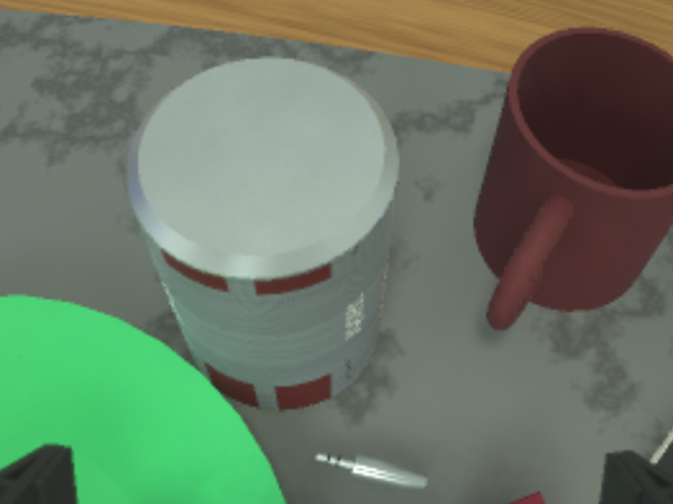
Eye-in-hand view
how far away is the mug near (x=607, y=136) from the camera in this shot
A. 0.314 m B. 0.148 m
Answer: A
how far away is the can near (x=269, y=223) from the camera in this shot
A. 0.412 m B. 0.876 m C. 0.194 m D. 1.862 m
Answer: C
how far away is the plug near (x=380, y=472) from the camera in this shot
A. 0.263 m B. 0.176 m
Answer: A
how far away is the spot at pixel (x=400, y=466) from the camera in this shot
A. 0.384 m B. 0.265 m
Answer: B
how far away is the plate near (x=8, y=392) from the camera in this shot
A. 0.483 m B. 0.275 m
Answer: B
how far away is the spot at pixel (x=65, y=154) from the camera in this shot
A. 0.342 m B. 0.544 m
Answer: A
